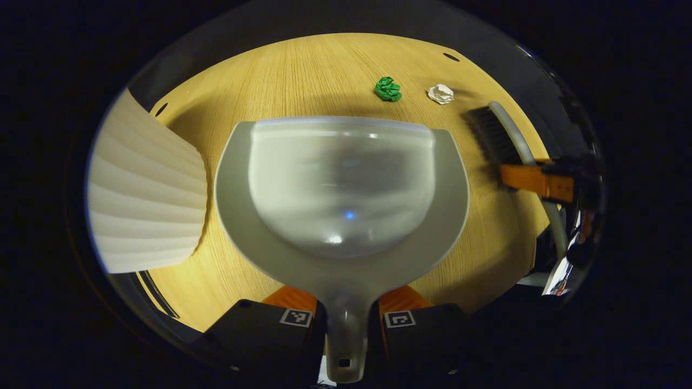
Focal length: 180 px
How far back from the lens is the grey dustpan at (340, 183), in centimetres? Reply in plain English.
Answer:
The grey dustpan at (340, 183) sits 14.9 cm from the camera.
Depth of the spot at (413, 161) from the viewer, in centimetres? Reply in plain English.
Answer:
The camera sees the spot at (413, 161) at a depth of 15.1 cm.
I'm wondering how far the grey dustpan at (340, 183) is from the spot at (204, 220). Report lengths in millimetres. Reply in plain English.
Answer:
The estimated distance from the grey dustpan at (340, 183) to the spot at (204, 220) is 154 mm.
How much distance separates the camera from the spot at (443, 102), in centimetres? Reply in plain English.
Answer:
From where the picture was taken, the spot at (443, 102) is about 20.3 cm away.
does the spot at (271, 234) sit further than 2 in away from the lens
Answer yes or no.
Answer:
yes
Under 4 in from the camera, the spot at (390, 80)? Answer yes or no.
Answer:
no
